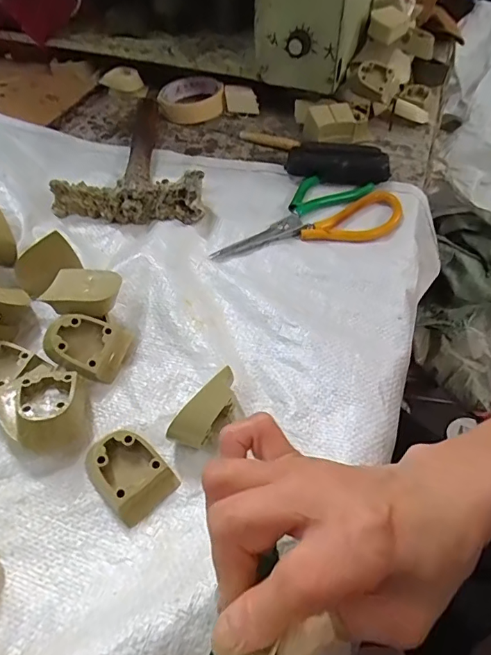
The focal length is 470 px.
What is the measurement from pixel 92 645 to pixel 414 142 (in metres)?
0.572

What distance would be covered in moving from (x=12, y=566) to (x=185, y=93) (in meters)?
0.591

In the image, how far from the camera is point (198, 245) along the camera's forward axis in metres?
0.435

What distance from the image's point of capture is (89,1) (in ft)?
2.100

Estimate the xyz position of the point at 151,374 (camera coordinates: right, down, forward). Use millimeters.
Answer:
(-69, 34, 344)

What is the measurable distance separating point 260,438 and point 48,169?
43.6 cm

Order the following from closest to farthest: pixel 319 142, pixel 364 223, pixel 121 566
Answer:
pixel 121 566 → pixel 364 223 → pixel 319 142

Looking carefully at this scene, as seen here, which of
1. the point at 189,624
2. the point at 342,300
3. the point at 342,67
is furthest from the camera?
the point at 342,67

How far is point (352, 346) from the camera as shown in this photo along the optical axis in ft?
1.157

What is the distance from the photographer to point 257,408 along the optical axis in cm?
32.9

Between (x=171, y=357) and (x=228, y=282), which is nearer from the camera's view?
(x=171, y=357)

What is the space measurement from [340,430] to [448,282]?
2.158 ft

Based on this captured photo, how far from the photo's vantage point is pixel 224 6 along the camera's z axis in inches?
24.45

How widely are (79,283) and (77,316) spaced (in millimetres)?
42

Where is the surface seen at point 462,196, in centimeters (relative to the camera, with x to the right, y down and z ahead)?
(39.2, -23.6, 84.1)

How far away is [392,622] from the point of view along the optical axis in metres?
0.173

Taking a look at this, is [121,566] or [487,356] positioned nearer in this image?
[121,566]

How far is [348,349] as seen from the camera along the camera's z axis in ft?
1.148

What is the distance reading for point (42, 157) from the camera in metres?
0.523

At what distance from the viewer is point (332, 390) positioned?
0.325 m

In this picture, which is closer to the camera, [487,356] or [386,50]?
[386,50]

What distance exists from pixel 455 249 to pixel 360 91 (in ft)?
1.340

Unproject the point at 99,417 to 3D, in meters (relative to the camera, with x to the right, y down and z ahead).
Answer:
(-0.100, 0.062, 0.323)
